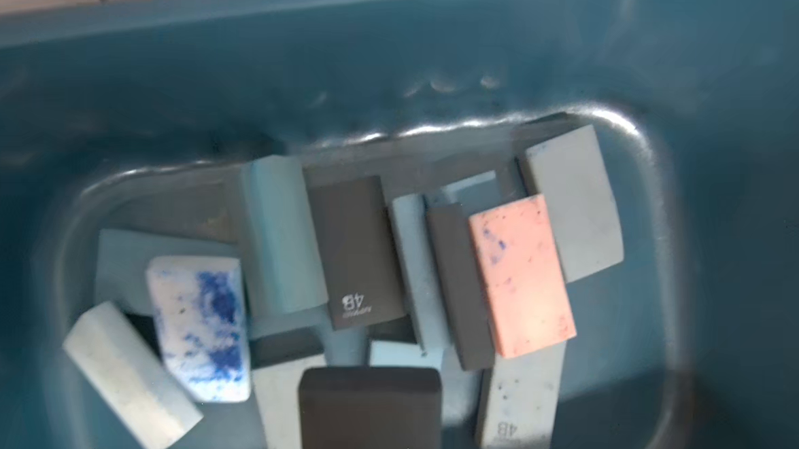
Prompt: If the image is rotated 180 degrees, which side of the dark grey eraser located at (353, 229) does the small white eraser located at (108, 351) end up on: right or left?
Response: right

Prompt: If you removed whichever of the small white eraser located at (108, 351) or the dark grey eraser located at (353, 229) is further right in the image, which would remain?
Response: the small white eraser

Prompt: Compared with the small white eraser located at (108, 351), does the dark grey eraser located at (353, 229) have more room between it and the photo's top edge?
Response: no

Prompt: If the photo is revealed on screen with a downward wipe, which of the dark grey eraser located at (353, 229) or the small white eraser located at (108, 351) shows up first?
Response: the dark grey eraser

